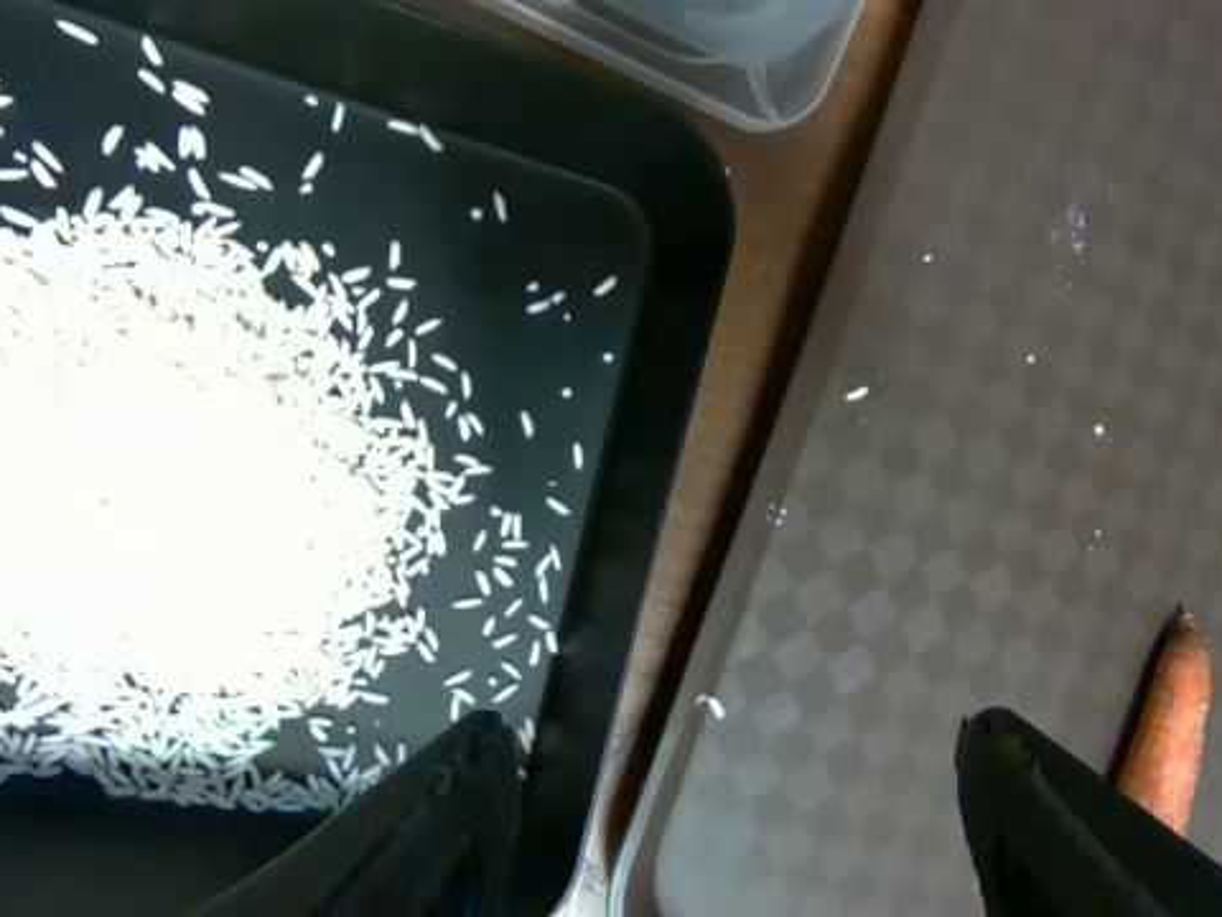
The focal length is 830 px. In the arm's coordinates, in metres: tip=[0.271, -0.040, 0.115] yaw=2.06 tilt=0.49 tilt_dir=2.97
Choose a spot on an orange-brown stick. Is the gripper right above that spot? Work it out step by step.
Orange-brown stick: at (1159, 778)
Where the gripper would land: (582, 557)
Gap right in the picture ≈ 0.172 m
Gap up in the picture ≈ -0.075 m
Picture right, in the arm's axes = (cos(yaw), sin(yaw)) = (cos(2.06), sin(2.06)) = (-0.470, 0.883)
Picture up, in the arm's axes = (-sin(yaw), cos(yaw)) = (-0.883, -0.470)
Move = gap right * picture right + gap up * picture up = 0.172 * (-0.470, 0.883) + (-0.075) * (-0.883, -0.470) = (-0.015, 0.187) m
New position = tip + move = (0.271, -0.040) + (-0.015, 0.187) = (0.256, 0.147) m
Length of the move = sqrt((-0.015)^2 + 0.187^2) = 0.188 m
Lined up (within 0.02 m)? 0.188 >= 0.02, so no
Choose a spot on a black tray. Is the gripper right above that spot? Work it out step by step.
Black tray: at (95, 854)
Where the gripper would land: (582, 557)
Gap right in the picture ≈ -0.106 m
Gap up in the picture ≈ -0.059 m
Picture right, in the arm's axes = (cos(yaw), sin(yaw)) = (cos(2.06), sin(2.06)) = (-0.470, 0.883)
Picture up, in the arm's axes = (-sin(yaw), cos(yaw)) = (-0.883, -0.470)
Move = gap right * picture right + gap up * picture up = -0.106 * (-0.470, 0.883) + (-0.059) * (-0.883, -0.470) = (0.102, -0.066) m
New position = tip + move = (0.271, -0.040) + (0.102, -0.066) = (0.373, -0.106) m
Length of the move = sqrt(0.102^2 + (-0.066)^2) = 0.121 m
Lined up (within 0.02 m)? 0.121 >= 0.02, so no
